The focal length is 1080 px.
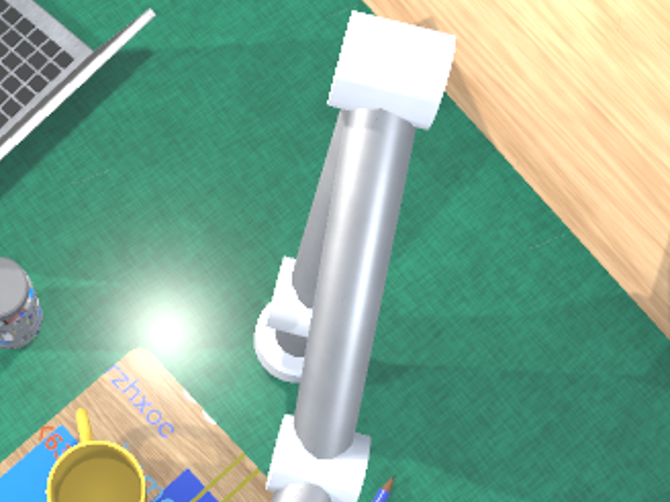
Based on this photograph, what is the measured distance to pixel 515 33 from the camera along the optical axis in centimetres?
100.7

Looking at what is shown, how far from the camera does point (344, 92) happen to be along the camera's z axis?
0.703m

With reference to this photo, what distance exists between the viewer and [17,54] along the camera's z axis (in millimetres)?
1094

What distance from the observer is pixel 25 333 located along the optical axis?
0.969 meters

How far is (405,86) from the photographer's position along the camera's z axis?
0.696 m

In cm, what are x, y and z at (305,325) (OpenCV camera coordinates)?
(-2.5, 6.2, 89.8)

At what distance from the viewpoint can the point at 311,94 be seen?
1139 millimetres

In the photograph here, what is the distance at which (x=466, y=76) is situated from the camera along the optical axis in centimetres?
111.2

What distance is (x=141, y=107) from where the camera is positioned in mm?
1107

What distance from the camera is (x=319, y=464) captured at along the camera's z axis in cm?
81.4
